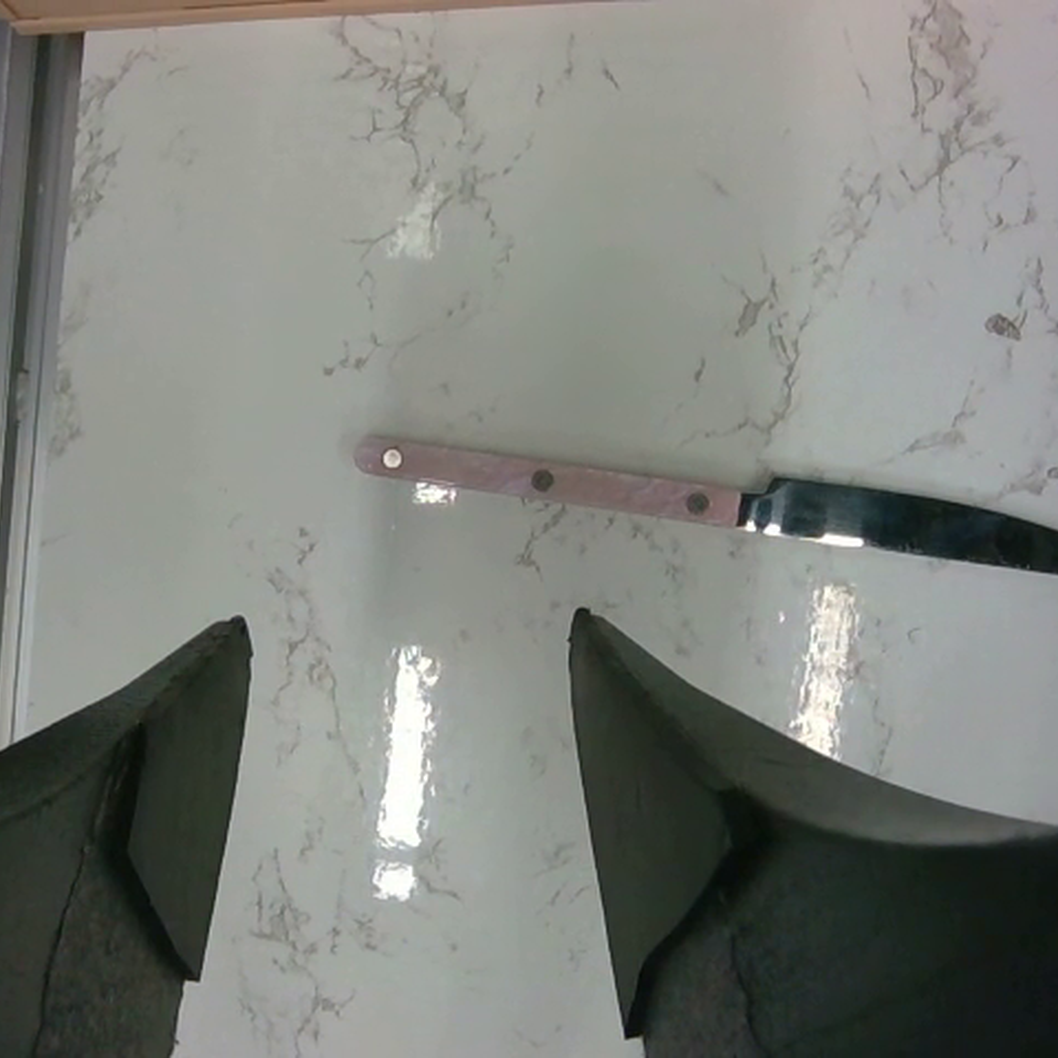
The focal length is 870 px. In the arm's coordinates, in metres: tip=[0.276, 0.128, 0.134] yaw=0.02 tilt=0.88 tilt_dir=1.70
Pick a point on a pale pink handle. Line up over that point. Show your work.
Pale pink handle: at (558, 483)
Going straight down, the gripper lands at: (464, 587)
Error right in the image ≈ 0.029 m
Error up in the image ≈ 0.031 m
Image right, in the arm's axes = (cos(yaw), sin(yaw)) = (cos(0.02), sin(0.02)) = (1.000, 0.020)
Image up, in the arm's axes = (-sin(yaw), cos(yaw)) = (-0.020, 1.000)
Move = error right * image right + error up * image up = 0.029 * (1.000, 0.020) + 0.031 * (-0.020, 1.000) = (0.028, 0.032) m
New position = tip + move = (0.276, 0.128) + (0.028, 0.032) = (0.304, 0.160) m
Length of the move = sqrt(0.028^2 + 0.032^2) = 0.043 m
Lined up before moving (within 0.02 m)? 0.043 >= 0.02, so no
